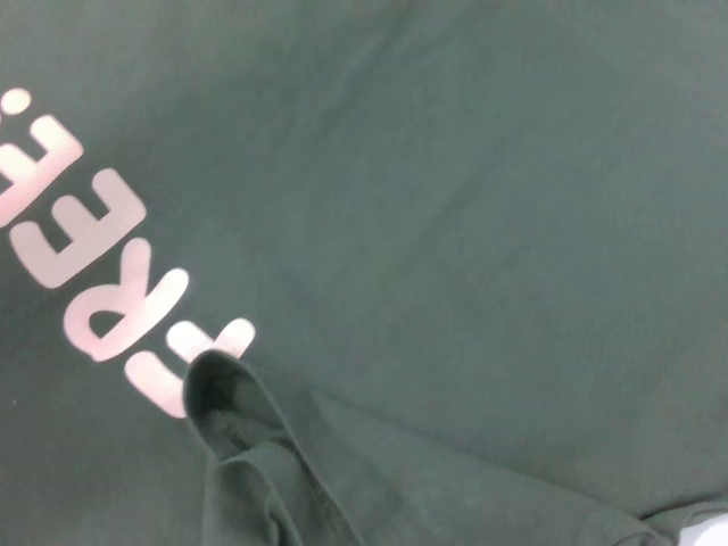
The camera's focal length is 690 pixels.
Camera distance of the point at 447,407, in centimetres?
Somewhere near 27.8 centimetres.
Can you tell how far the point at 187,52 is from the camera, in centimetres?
Looks like 34.5 centimetres.
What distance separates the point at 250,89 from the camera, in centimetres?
Roughly 33.8 centimetres from the viewpoint.
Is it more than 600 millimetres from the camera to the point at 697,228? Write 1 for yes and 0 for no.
0
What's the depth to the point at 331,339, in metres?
It's 0.286 metres away.
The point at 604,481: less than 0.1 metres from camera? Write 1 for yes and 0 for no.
0
